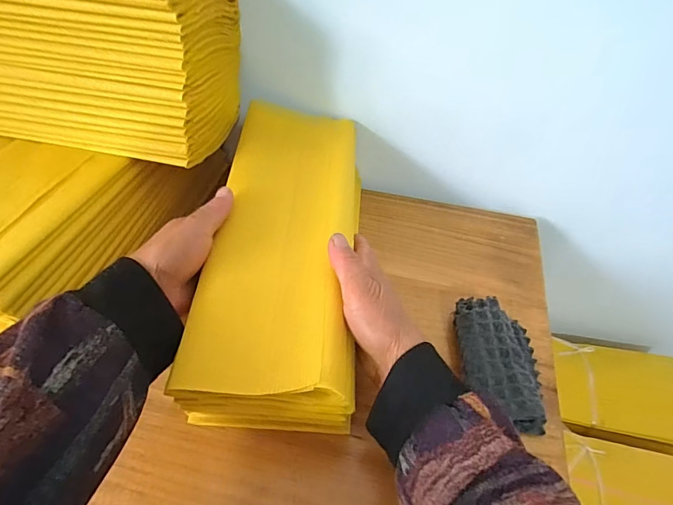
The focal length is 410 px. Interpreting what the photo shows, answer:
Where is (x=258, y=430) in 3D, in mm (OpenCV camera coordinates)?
(-64, 147, 341)

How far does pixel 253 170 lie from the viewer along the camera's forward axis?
1.292 feet

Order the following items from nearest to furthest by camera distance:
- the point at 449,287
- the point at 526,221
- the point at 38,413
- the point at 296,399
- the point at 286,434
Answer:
the point at 38,413 → the point at 296,399 → the point at 286,434 → the point at 449,287 → the point at 526,221

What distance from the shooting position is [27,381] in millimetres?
205

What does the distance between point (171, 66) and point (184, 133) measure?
2.11 inches

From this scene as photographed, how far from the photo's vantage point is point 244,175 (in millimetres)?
387

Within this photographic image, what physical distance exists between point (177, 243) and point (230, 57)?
8.82 inches

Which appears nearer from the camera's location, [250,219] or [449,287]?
[250,219]

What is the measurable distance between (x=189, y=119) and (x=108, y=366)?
22.0cm

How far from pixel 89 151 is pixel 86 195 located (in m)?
0.070

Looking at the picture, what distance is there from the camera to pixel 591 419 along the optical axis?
567mm

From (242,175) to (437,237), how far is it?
23.6 centimetres

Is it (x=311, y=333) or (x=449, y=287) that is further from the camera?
(x=449, y=287)

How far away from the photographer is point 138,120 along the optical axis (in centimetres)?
36.2

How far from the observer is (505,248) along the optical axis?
474 mm

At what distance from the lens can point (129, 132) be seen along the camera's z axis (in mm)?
368

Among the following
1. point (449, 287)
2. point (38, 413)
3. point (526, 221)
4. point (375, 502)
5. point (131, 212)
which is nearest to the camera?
point (38, 413)

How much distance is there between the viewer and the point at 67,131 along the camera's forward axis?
14.99 inches

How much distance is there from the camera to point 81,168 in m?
0.361

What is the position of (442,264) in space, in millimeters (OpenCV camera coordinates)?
(119, 13, 462)

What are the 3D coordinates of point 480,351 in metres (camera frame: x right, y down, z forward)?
(0.124, 0.086, 0.358)

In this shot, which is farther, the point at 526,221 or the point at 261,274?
the point at 526,221

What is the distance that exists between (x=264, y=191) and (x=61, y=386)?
222 millimetres
